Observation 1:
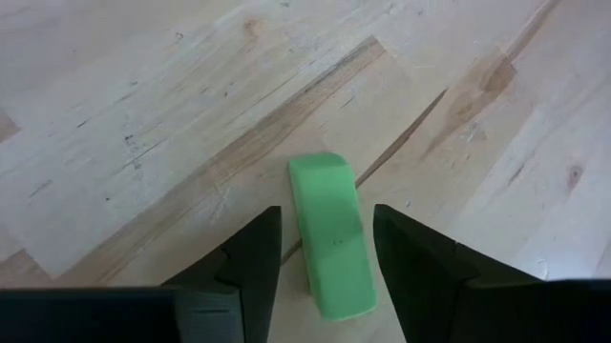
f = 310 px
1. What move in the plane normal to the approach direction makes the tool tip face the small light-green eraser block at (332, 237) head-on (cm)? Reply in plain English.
You point straight at the small light-green eraser block at (332, 237) after moving 0.1cm left and 0.0cm down.
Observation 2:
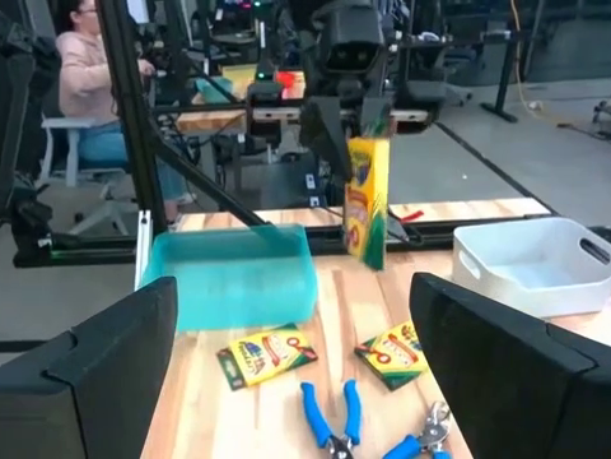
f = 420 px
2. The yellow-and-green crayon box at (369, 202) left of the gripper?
No
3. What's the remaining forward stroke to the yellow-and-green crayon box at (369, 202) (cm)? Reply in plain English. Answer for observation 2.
Depth-wise, along the approach, the yellow-and-green crayon box at (369, 202) lies in front of the fingers by 22.3cm.
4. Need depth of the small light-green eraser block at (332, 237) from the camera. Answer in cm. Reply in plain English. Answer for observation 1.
The small light-green eraser block at (332, 237) has a depth from the camera of 10.0cm.
